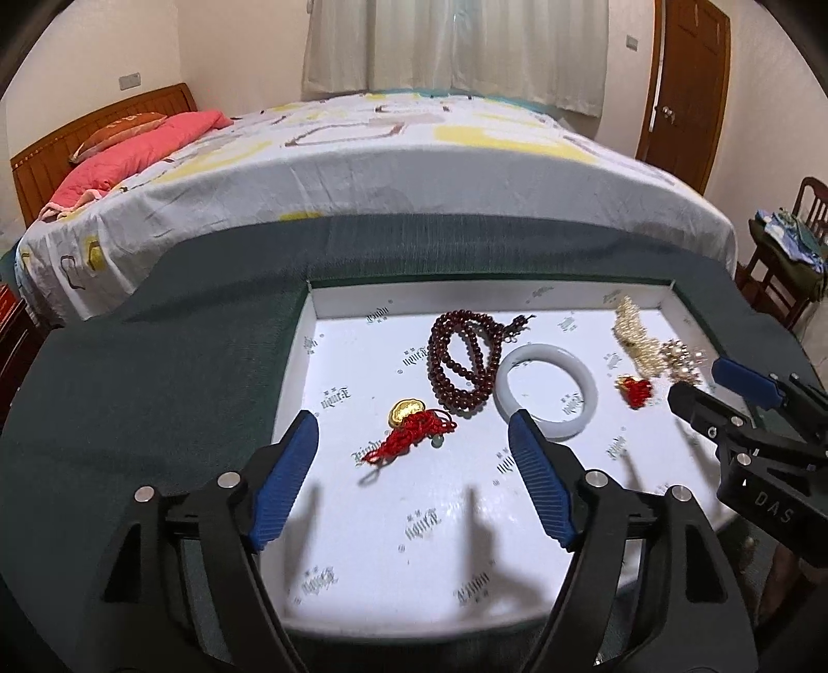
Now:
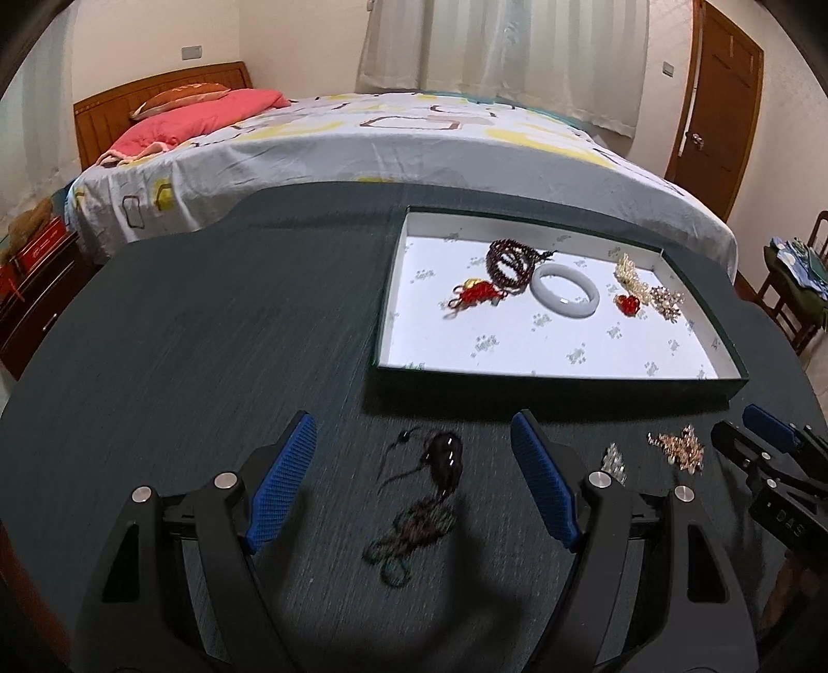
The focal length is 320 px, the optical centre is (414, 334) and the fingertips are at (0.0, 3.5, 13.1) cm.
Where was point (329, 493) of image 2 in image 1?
out of view
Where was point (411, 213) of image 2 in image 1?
[315, 289]
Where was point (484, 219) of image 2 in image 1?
[422, 284]
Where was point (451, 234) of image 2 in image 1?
[377, 310]
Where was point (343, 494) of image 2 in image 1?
out of view
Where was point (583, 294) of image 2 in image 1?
[573, 386]
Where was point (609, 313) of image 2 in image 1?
[610, 413]
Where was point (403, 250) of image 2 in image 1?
[306, 351]
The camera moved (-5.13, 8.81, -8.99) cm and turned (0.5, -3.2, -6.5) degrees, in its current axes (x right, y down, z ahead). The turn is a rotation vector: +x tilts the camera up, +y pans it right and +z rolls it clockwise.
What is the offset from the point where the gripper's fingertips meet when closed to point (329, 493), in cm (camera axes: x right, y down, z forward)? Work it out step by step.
Same point in image 1: out of view, so can't triangulate
Depth by eye ≈ 14.8 cm
Right of the camera ≈ -4.4 cm
Down from the camera ≈ 8.3 cm
Offset = (right, down, depth) - fingertips = (-4.4, 8.3, 14.8) - (0.0, 3.5, 13.1) = (-4.4, 4.8, 1.7) cm
Between the fingers? no
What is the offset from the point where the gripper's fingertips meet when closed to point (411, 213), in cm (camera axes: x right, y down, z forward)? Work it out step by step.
Same point in image 1: (315, 289)
Lens distortion: small
With the camera's turn undone = (315, 289) rotated by (-0.5, 3.2, 6.5) degrees = (340, 283)
Parallax in x = 340 - 411 = -71 px
Pixels from centre = 340 - 414 = -74 px
Depth = (focal length * move right - pixels from centre * move ahead) / parallax = (320 * (-5.13) - (-74) * (-8.99)) / (-71) = (-1641.6 - 665.26) / (-71) = -2306.86 / (-71) = 32.5 cm
Right of the camera ≈ -0.3 cm
Down from the camera ≈ -12.9 cm
Offset = (right, down, depth) - fingertips = (-0.3, -12.9, 32.5) - (0.0, 3.5, 13.1) = (-0.3, -16.4, 19.4) cm
Between the fingers? no
